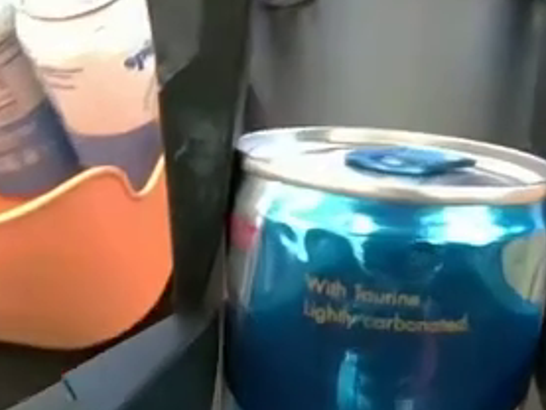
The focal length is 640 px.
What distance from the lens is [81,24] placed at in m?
0.29

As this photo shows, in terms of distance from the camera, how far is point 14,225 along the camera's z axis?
0.22 meters

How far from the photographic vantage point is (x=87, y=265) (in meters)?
0.26

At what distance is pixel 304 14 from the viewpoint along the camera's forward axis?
487 mm

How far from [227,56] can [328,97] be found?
13.66 inches

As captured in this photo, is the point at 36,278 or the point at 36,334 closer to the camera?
the point at 36,278

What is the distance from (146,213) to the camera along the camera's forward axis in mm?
276

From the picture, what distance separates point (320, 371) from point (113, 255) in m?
0.20

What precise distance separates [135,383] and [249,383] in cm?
2.1

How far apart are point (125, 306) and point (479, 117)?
0.24m

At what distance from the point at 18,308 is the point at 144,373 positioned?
0.21m

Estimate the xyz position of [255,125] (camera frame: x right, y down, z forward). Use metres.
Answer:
(-0.011, -0.051, 0.413)

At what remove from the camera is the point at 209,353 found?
9.8 cm

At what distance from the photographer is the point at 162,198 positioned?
0.29 m

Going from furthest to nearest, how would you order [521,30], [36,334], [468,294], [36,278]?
1. [521,30]
2. [36,334]
3. [36,278]
4. [468,294]

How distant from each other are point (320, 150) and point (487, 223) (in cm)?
2.7

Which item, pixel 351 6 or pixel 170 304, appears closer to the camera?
pixel 170 304

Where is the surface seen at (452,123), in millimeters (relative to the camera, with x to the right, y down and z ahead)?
(111, -50, 390)

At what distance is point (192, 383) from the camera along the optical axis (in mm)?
90

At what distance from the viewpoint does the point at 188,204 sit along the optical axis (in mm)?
92

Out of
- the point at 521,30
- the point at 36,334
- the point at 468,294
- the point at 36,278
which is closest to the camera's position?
the point at 468,294

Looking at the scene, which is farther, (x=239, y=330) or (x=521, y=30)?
(x=521, y=30)

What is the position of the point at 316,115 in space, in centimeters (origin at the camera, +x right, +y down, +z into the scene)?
(2.8, -5.7, 41.1)
